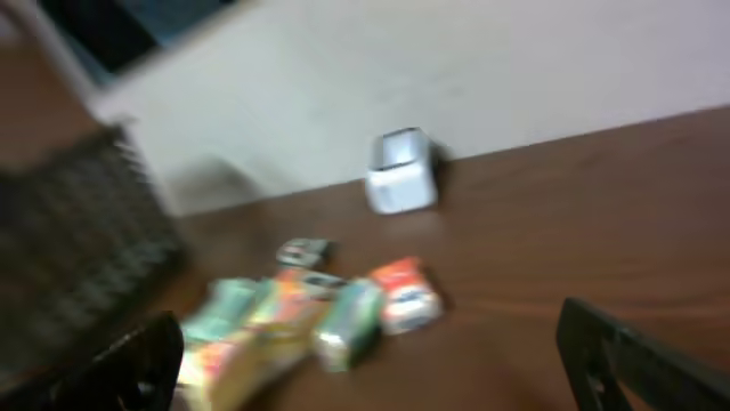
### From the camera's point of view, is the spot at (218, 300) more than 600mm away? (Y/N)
N

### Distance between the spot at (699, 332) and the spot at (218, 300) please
445mm

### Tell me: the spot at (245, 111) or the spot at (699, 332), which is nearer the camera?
the spot at (699, 332)

